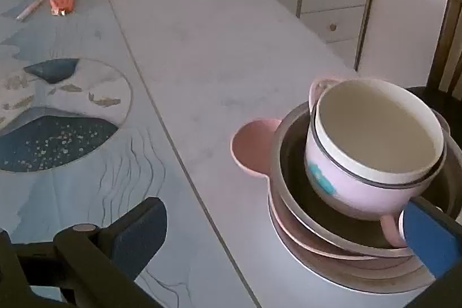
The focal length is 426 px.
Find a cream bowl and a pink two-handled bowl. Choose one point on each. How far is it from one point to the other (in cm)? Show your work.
Cream bowl: at (380, 133), depth ~ 35.0 cm
Pink two-handled bowl: at (347, 189), depth ~ 33.4 cm
Difference across the image ~ 5.4 cm
Depth difference = 35.0 - 33.4 = 1.6 cm
Distance = sqrt(difference across the image**2 + depth difference**2) = sqrt(5.4**2 + 1.6**2) = 5.6 cm
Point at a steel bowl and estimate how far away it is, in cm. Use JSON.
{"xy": [284, 161], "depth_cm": 36.6}
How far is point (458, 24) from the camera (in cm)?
113.7
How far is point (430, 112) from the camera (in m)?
0.37
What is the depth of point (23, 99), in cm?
51.9
